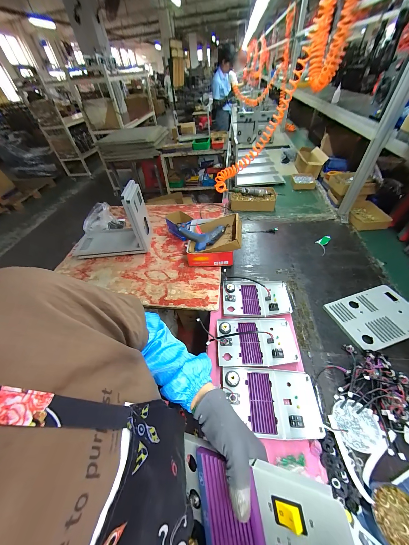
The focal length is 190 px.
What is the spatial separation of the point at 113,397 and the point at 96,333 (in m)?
0.070

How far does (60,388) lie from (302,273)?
0.843 m

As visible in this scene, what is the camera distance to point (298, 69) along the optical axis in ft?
4.489

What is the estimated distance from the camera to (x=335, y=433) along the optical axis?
0.451 m

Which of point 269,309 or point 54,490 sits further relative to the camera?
point 269,309

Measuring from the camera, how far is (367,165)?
83.0 cm

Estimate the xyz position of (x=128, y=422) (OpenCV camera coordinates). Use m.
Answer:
(-0.081, 0.162, 0.203)

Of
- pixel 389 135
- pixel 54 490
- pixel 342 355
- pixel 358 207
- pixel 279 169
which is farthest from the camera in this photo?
pixel 279 169

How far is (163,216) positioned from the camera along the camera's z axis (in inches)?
48.77

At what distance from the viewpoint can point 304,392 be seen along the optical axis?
494 millimetres

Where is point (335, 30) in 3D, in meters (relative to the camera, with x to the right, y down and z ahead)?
(0.672, -1.246, 0.972)

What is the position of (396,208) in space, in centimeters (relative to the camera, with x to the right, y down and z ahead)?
(95.7, -31.9, 94.1)

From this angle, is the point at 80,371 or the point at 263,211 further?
the point at 263,211

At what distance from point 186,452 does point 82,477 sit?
0.690ft

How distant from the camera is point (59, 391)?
16.1 centimetres

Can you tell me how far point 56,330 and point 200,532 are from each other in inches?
14.12

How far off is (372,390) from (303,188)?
4.219ft

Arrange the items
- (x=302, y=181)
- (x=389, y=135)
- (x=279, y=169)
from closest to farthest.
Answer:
(x=389, y=135), (x=302, y=181), (x=279, y=169)

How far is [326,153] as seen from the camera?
1634 millimetres

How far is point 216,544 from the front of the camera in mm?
243

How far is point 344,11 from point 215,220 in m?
1.306

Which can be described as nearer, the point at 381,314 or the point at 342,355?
the point at 342,355

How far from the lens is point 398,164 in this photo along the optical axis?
4.642 feet
